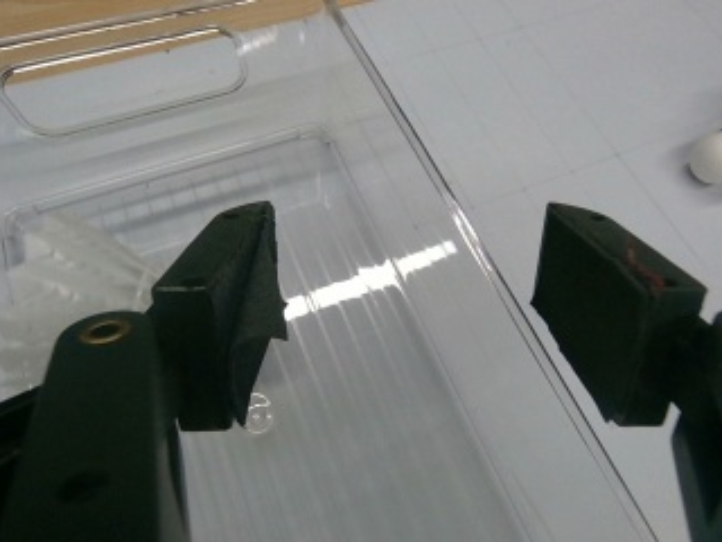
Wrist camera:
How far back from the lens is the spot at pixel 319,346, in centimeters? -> approximately 20.0 cm
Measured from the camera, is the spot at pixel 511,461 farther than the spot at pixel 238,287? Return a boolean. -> true
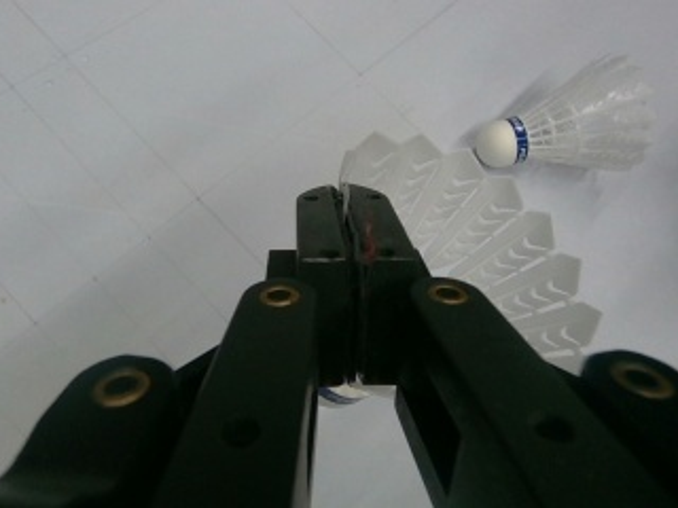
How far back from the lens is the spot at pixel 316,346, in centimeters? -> approximately 7.4 cm
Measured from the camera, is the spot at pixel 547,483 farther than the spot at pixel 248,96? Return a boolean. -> false
